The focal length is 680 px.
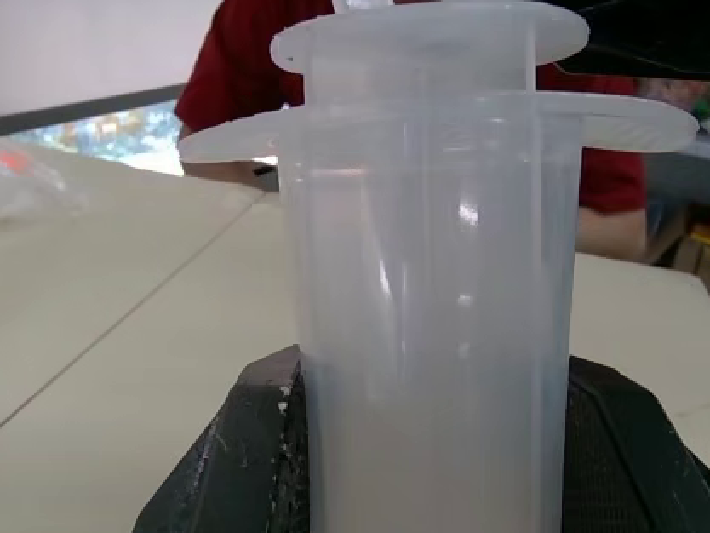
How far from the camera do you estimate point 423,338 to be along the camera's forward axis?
0.239 ft

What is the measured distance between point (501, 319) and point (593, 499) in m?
0.022

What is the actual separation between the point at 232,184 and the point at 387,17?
2.003ft

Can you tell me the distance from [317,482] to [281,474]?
0.055 ft

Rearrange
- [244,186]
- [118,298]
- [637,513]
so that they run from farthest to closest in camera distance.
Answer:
[244,186] → [118,298] → [637,513]

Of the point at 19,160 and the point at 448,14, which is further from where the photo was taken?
the point at 19,160

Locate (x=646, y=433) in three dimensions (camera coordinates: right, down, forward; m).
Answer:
(0.031, 0.018, 0.069)

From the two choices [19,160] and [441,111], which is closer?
[441,111]

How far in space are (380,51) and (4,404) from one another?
0.298 metres

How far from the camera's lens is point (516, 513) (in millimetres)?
76

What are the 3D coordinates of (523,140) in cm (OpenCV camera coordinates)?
(1.8, -1.3, 7.3)

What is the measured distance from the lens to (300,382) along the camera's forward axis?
0.276ft

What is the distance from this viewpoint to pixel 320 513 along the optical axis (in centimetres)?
8.2

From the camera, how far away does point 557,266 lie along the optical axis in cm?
7.7

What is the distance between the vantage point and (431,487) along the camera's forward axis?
75 millimetres

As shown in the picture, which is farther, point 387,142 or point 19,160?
point 19,160

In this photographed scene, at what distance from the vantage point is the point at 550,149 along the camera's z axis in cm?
7.4

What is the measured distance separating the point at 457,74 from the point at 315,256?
0.084 ft

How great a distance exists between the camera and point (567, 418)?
0.267ft

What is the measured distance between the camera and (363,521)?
7.8 cm

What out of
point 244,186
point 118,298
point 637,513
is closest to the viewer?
point 637,513

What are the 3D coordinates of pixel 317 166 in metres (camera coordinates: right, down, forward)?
(-0.004, -0.011, 0.076)
